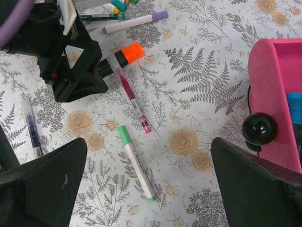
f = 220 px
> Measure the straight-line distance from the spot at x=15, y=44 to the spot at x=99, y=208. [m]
About 0.243 m
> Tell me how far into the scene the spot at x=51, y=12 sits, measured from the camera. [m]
About 0.243 m
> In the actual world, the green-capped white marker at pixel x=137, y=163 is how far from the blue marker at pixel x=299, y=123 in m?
About 0.214 m
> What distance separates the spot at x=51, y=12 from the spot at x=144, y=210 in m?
About 0.289 m
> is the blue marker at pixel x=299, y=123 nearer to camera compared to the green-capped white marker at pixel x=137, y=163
Yes
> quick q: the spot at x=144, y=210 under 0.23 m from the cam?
No
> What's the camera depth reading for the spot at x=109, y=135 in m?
About 0.350 m
